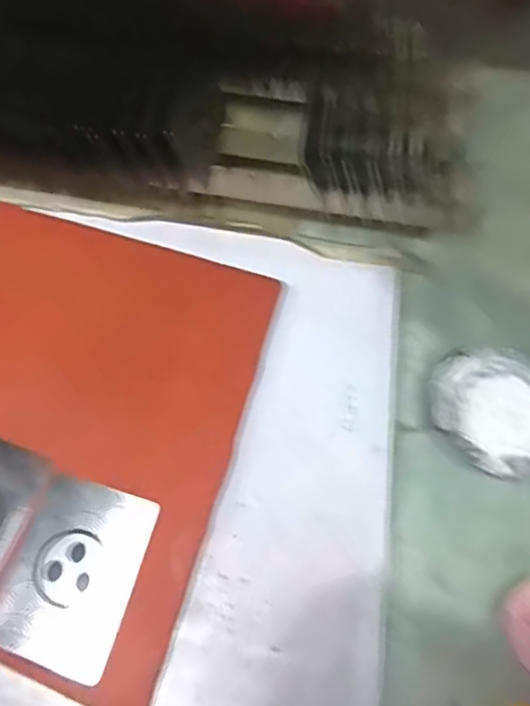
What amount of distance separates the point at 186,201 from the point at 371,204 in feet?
0.43

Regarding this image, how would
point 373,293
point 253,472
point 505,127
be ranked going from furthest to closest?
point 505,127 → point 373,293 → point 253,472

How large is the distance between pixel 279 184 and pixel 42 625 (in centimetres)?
30.1

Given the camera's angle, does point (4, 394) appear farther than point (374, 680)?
Yes

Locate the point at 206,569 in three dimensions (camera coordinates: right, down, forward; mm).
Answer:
(-32, 116, 339)

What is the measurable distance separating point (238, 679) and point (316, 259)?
0.26 meters

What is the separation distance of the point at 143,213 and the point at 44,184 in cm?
8.0

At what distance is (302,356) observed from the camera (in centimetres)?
39.5

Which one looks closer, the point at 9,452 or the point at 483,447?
the point at 9,452

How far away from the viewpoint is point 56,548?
12.96 inches

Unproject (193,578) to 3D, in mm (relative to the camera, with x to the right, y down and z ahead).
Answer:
(-39, 119, 336)

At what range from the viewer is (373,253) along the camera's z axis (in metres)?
0.44

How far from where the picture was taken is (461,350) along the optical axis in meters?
0.41

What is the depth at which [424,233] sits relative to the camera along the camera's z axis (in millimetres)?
447

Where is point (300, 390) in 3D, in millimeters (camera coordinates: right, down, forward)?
(21, 23, 388)

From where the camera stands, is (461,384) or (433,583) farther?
(461,384)

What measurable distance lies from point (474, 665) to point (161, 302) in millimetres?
269

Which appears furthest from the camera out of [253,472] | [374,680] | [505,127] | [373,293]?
[505,127]

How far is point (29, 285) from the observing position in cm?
40.4

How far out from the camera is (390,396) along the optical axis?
394 mm

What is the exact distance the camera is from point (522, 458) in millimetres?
382

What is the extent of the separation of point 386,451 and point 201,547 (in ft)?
0.40

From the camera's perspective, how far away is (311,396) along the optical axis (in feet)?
1.27
